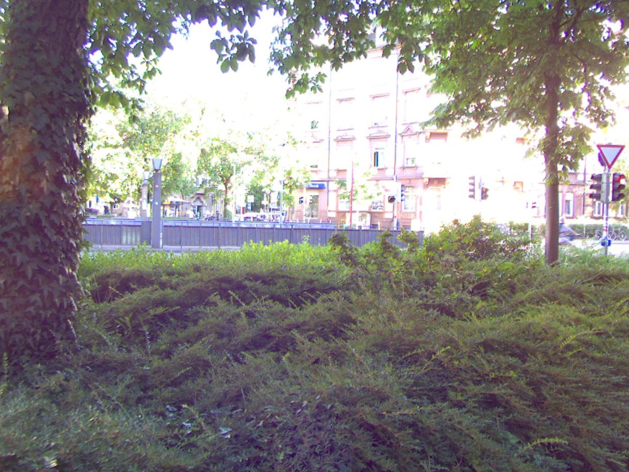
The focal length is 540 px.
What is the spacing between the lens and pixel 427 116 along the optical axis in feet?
41.2

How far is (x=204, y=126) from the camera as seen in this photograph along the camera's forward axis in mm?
35995

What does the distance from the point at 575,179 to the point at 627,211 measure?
4655mm

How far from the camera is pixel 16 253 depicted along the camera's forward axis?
312 cm

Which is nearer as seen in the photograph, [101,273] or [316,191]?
[101,273]

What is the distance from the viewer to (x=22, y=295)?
3183mm

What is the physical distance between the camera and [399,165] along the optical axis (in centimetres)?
4758

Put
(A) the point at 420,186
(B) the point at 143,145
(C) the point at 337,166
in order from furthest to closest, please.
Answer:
1. (C) the point at 337,166
2. (A) the point at 420,186
3. (B) the point at 143,145

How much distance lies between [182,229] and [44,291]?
53.7ft

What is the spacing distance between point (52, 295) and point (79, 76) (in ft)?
4.80

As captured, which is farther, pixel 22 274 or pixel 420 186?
pixel 420 186

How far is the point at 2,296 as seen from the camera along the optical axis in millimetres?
3108

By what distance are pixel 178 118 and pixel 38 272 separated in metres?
33.3

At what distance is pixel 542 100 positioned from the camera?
1037 centimetres

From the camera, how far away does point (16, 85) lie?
312 cm

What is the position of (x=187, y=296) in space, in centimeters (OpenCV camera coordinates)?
(-120, 55, 493)

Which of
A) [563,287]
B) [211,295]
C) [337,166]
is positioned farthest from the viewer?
[337,166]

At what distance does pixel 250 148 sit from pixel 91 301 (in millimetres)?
31831

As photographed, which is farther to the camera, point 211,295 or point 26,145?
point 211,295

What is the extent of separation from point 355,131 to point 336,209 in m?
7.12

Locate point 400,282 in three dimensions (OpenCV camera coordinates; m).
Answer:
(0.84, 0.45, 5.53)

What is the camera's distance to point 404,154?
47848mm

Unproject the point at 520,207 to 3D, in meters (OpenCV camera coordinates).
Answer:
(17.56, -2.36, 49.03)
